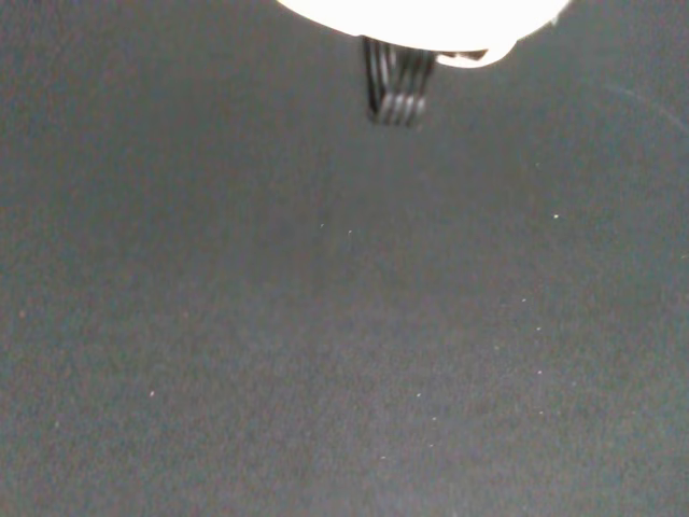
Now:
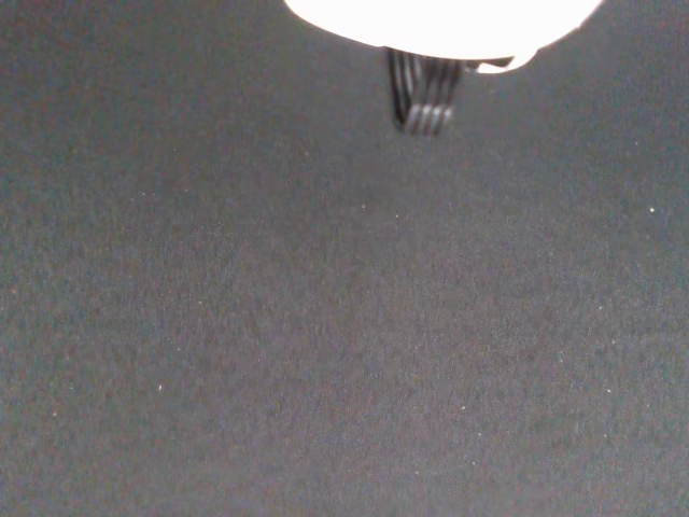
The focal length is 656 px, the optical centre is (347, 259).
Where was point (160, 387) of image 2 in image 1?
[152, 393]
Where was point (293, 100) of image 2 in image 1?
[260, 141]
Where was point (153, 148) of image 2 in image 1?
[144, 184]
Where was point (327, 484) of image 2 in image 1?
[303, 474]
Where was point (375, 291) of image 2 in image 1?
[336, 297]
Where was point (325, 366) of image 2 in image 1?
[297, 366]
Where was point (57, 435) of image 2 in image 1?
[59, 444]
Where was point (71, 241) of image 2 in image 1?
[74, 267]
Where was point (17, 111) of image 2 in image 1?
[29, 159]
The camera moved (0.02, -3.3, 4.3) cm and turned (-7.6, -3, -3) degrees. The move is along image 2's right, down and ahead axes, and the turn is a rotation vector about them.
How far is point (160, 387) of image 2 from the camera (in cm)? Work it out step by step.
Same point in image 1: (152, 393)
Lens distortion: small
With the camera's turn undone = (152, 393) rotated by (7.6, 3, 3) degrees = (188, 294)
Parallax in y = 294 − 387 = -93 px
Pixels from centre = 294 − 259 = 35 px
Depth = (focal length × move down − pixels from centre × move ahead) ÷ parallax = (656 × (-3.3) − 35 × 4.3) ÷ (-93) = (-2164.8 − 150.5) ÷ (-93) = -2315.3 ÷ (-93) = 24.9 cm
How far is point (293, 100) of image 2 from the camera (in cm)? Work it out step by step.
Same point in image 1: (260, 141)
Lens distortion: small
With the camera's turn undone = (260, 141) rotated by (7.6, 3, 3) degrees = (301, 46)
Parallax in y = 46 − 100 = -54 px
Pixels from centre = 46 − 259 = -213 px
Depth = (focal length × move down − pixels from centre × move ahead) ÷ parallax = (656 × (-3.3) − (-213) × 4.3) ÷ (-54) = (-2164.8 − (-915.9)) ÷ (-54) = -1248.9 ÷ (-54) = 23.1 cm
